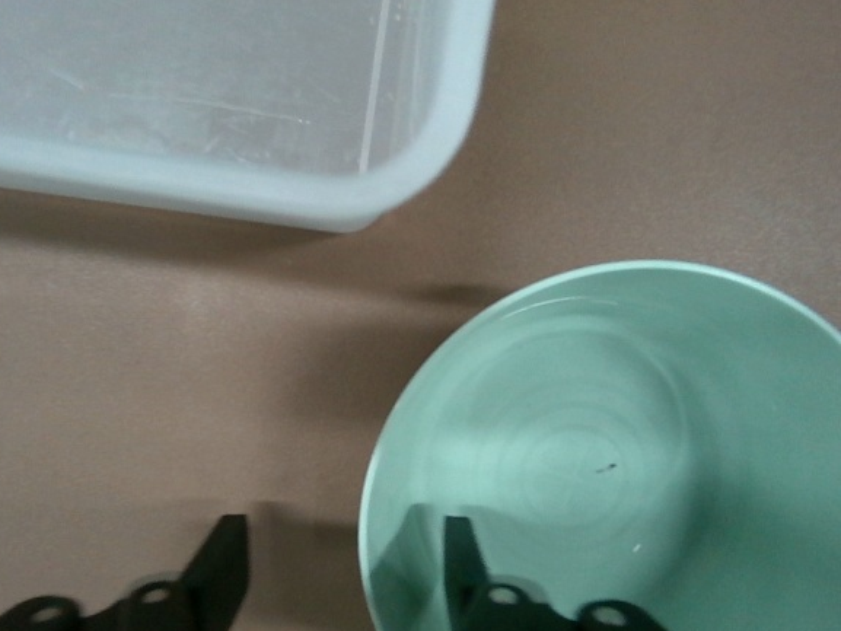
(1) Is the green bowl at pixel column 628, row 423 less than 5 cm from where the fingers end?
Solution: nope
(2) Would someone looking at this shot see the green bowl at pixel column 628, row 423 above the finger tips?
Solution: yep
